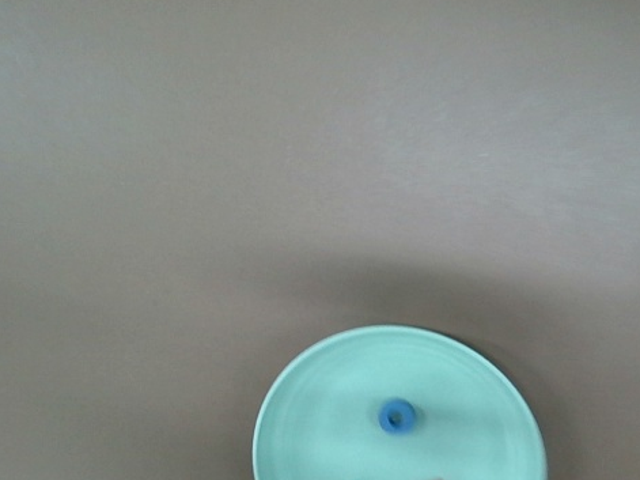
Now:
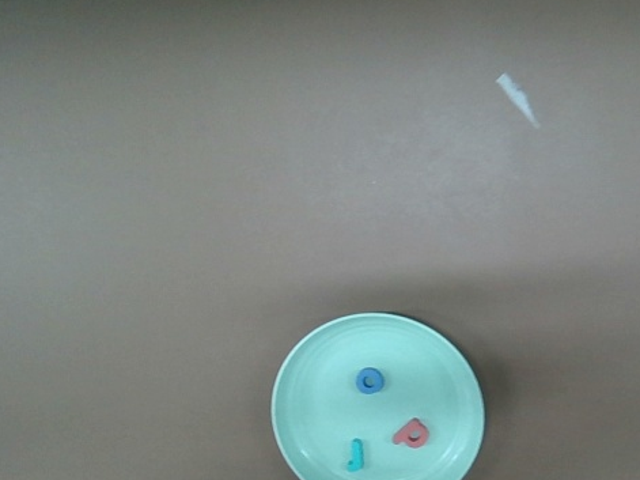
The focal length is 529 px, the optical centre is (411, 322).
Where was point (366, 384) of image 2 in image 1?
[390, 418]
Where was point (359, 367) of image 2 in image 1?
[387, 395]
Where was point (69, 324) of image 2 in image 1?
[19, 226]
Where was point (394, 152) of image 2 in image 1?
[523, 121]
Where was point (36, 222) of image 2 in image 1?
[5, 75]
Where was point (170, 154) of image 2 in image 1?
[214, 34]
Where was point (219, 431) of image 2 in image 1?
[180, 421]
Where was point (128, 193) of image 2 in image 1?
[142, 73]
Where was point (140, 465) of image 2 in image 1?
[66, 434]
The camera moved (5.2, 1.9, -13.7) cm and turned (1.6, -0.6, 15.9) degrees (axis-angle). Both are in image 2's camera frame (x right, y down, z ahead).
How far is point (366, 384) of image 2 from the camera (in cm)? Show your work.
In image 1: (390, 418)
Lens distortion: small
Corrected for the turn = (390, 418) rotated by (-1.6, 0.6, -15.9) degrees = (425, 434)
Parallax in x = 425 - 366 = 59 px
Pixels from centre = 425 - 411 = 14 px
Depth = (focal length · move right - pixels from centre · move ahead) / parallax = (529 · 5.2 - 14 · (-13.7)) / 59 = (2750.8 - (-191.8)) / 59 = 2942.6 / 59 = 49.9 cm
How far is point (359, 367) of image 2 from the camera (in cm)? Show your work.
In image 1: (387, 395)
Lens distortion: small
Corrected for the turn = (387, 395) rotated by (-1.6, 0.6, -15.9) degrees = (415, 413)
Parallax in x = 415 - 359 = 56 px
Pixels from centre = 415 - 411 = 4 px
Depth = (focal length · move right - pixels from centre · move ahead) / parallax = (529 · 5.2 - 4 · (-13.7)) / 56 = (2750.8 - (-54.8)) / 56 = 2805.6 / 56 = 50.1 cm
